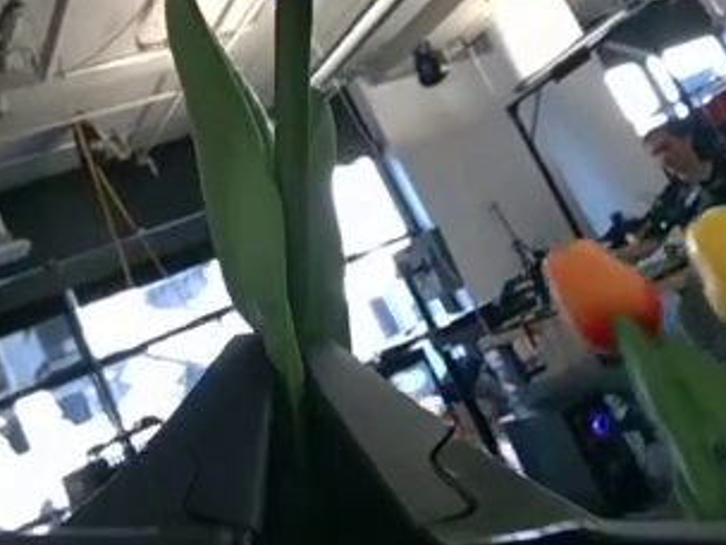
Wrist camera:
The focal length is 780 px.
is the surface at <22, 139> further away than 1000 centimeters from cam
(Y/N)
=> N
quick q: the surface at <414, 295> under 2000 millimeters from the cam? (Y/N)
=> N
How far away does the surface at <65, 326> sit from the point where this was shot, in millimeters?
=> 4391 millimeters
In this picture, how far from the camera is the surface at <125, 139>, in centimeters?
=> 469.2 centimeters
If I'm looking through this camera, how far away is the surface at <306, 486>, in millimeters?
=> 93 millimeters
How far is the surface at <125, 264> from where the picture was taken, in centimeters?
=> 456.2 centimeters
